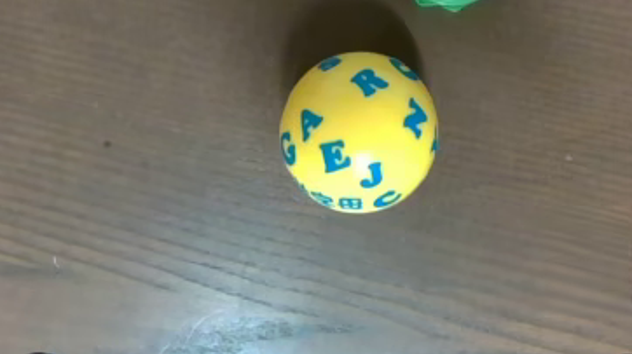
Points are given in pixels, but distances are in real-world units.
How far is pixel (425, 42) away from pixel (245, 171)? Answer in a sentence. The Euclidean distance from pixel (425, 42) to pixel (245, 171) measures 10.5 cm.
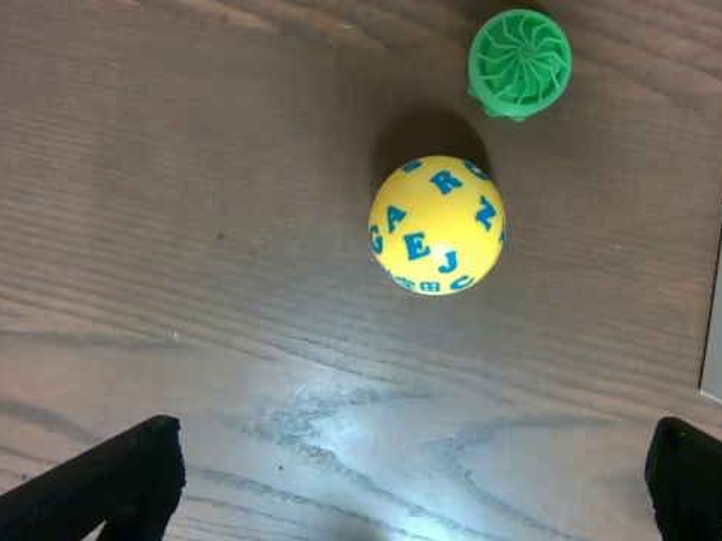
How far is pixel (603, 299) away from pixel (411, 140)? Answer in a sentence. The Euclidean distance from pixel (603, 299) to pixel (411, 140) measures 14.0 cm.
